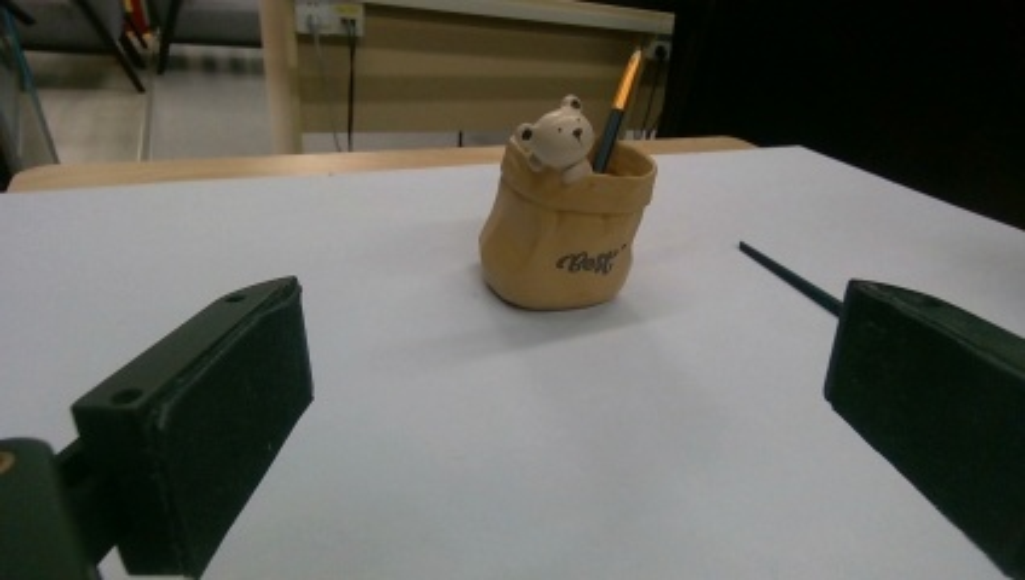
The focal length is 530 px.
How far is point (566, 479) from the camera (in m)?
0.191
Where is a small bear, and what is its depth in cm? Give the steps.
Position in the image: (557, 138)
Endpoints: (545, 115), (577, 177)
Size in the image = √((577 - 545)² + (177 - 115)²) = 70 px
Real size ≈ 3.0 cm
Distance from the camera = focal length × real size / size in the image = 530 × 3.0 / 70 = 22.7 cm
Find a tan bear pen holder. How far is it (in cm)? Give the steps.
Position in the image: (559, 228)
Endpoints: (497, 203), (632, 242)
Size in the image = √((632 - 497)² + (242 - 203)²) = 141 px
Real size ≈ 7.2 cm
Distance from the camera = focal length × real size / size in the image = 530 × 7.2 / 141 = 27.1 cm
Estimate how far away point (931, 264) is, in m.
0.412
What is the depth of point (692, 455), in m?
0.209
